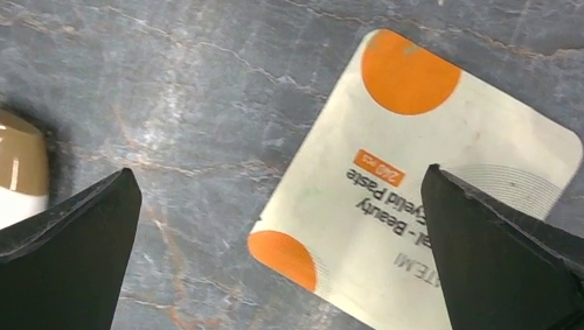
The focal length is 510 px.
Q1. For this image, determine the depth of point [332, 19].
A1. Its depth is about 8.1 inches.

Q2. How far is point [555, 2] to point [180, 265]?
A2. Straight line: 7.6 inches.

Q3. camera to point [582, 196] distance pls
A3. It's about 8.1 inches away.

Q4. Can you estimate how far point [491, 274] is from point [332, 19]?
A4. About 5.3 inches apart.

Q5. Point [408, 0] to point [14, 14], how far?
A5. Around 6.9 inches.

